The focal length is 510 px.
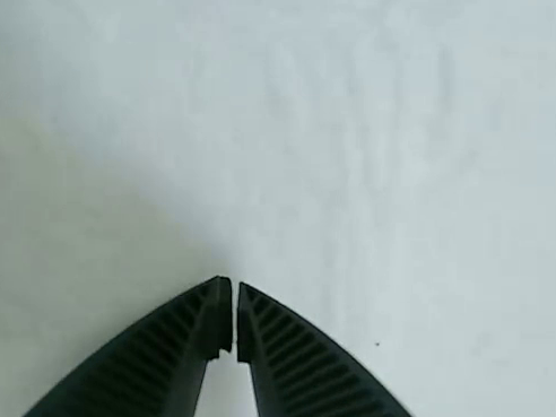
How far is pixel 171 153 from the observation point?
121 millimetres

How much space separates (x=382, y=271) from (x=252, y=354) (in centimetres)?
4.3

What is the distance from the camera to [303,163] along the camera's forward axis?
4.93 inches

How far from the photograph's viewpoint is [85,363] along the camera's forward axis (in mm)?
94

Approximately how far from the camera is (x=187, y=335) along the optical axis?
10.5 cm

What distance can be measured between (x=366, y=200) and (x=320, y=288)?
0.025m

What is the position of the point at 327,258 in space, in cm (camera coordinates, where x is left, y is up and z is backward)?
(-1.2, -1.3, -12.8)

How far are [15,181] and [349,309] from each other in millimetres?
87

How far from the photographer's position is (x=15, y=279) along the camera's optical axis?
0.393ft

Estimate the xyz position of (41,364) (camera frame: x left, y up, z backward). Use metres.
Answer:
(0.058, -0.038, -0.122)

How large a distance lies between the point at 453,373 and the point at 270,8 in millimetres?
103

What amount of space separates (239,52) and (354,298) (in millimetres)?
67

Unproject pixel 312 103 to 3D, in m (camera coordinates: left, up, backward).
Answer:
(-0.008, 0.025, -0.124)

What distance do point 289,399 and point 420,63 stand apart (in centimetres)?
8.5

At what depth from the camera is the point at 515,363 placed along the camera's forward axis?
13.7cm

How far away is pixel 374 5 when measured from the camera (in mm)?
124

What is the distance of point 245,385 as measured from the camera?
12.8 cm

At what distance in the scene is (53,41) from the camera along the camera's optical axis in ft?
0.380
